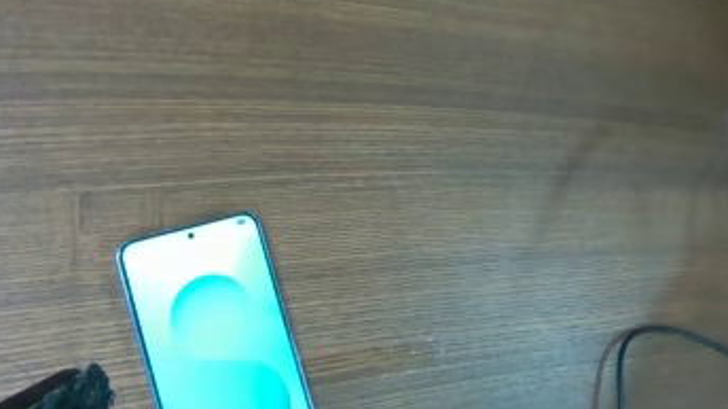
Which one's further back, the point at (676, 115) or the point at (326, 301)?
Answer:
point at (676, 115)
Is distance camera to the point at (591, 170) smaller than 13 inches? (Y/N)
Answer:
N.
distance camera the point at (710, 234)
Use inches. A rough figure will do. Just the number.
Answer:
20
